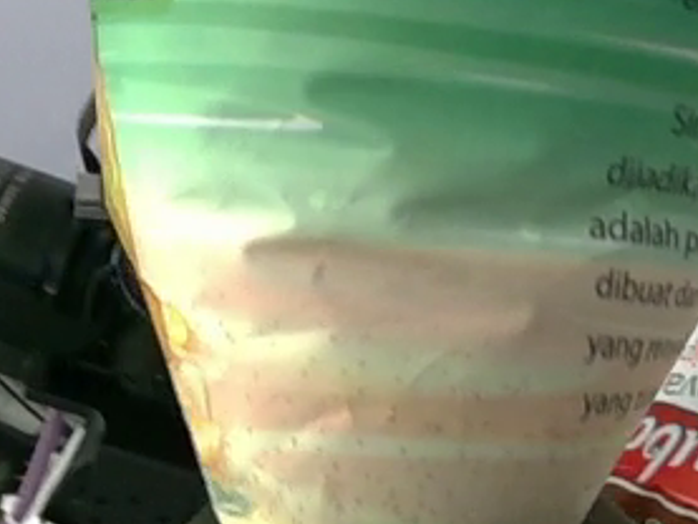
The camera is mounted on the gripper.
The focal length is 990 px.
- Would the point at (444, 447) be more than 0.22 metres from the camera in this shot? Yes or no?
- no
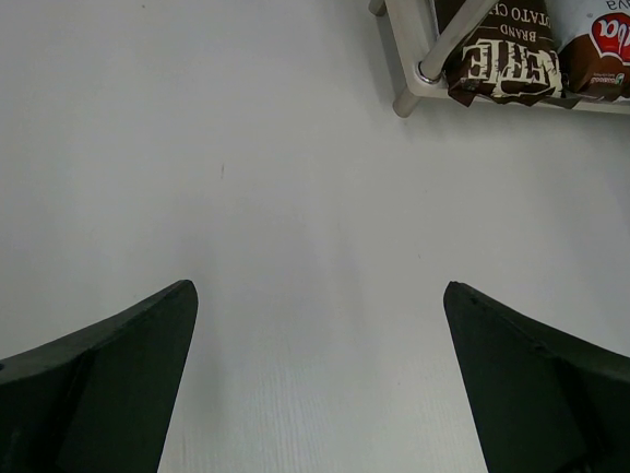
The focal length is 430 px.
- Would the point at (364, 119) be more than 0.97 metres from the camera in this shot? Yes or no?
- no
